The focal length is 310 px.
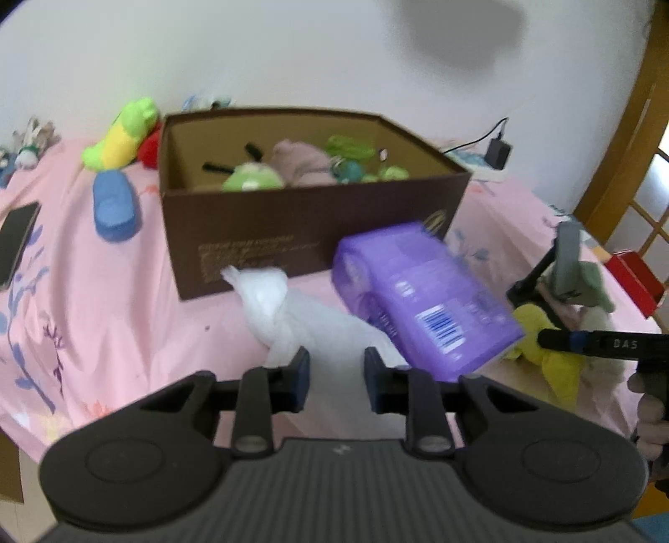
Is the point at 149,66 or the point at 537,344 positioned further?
the point at 149,66

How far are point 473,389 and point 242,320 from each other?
21.5cm

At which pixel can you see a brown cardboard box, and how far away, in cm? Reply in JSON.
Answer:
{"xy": [310, 234], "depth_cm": 26.3}

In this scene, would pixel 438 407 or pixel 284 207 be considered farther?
pixel 284 207

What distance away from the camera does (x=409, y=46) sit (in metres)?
0.584

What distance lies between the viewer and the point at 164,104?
500 millimetres

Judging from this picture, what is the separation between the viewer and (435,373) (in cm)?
19.6

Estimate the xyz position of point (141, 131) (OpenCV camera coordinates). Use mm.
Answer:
(-340, -245, 398)

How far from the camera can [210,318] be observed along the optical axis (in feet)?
0.822

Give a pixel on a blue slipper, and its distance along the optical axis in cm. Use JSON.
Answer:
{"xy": [113, 204], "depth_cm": 29.8}

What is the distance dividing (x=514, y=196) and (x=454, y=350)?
604 millimetres

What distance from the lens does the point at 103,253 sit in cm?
28.4

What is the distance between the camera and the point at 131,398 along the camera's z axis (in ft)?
0.720

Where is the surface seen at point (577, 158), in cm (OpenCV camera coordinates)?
(110.9, -56.7, 109.2)

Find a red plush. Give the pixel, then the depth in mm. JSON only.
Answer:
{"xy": [148, 152], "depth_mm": 406}

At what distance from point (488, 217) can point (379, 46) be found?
46.2 centimetres

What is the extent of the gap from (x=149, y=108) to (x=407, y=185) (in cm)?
50.6

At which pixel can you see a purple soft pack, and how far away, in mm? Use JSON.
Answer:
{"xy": [418, 296], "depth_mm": 236}

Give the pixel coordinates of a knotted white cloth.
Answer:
[276, 308]

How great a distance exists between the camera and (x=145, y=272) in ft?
0.959

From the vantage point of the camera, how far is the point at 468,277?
264 mm

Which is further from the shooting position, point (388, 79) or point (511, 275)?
point (388, 79)
